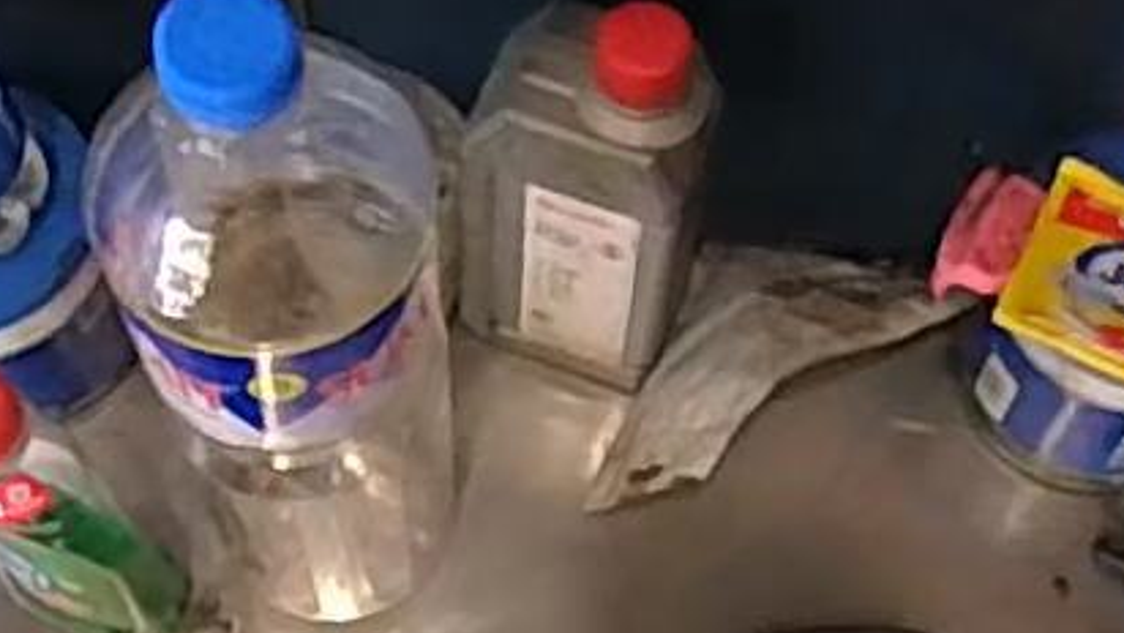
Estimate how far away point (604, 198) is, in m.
0.578
